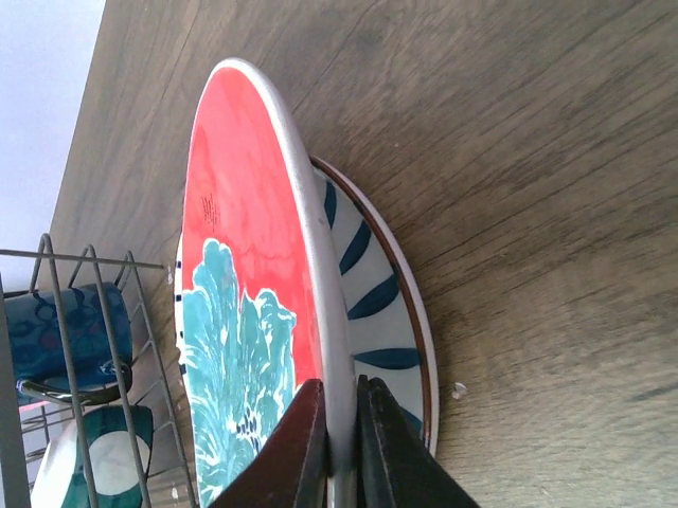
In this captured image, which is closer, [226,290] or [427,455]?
[427,455]

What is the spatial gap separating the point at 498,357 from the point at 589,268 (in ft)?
0.134

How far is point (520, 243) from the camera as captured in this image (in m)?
0.127

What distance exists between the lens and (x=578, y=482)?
0.120m

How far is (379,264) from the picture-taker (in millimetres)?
156

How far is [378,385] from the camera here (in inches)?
3.39

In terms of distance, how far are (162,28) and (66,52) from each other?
20.2 centimetres

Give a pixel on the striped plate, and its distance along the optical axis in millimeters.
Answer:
(373, 286), 159 millimeters

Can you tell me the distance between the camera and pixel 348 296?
0.168 meters

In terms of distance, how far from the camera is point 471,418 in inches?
5.67

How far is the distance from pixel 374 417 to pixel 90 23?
1.640 ft

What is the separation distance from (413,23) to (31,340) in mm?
326

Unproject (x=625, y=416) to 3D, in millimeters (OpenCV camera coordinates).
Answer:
(78, 44, 111)

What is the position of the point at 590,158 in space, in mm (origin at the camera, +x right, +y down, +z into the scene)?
(69, -26, 112)

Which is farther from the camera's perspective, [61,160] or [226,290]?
[61,160]

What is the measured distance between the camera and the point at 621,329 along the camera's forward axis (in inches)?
4.33

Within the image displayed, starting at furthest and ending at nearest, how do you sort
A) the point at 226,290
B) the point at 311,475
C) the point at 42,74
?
the point at 42,74, the point at 226,290, the point at 311,475

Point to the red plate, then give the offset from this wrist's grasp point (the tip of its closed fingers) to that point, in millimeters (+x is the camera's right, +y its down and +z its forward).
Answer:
(250, 318), offset (-40, -6, 89)

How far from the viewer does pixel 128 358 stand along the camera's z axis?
34.0 centimetres
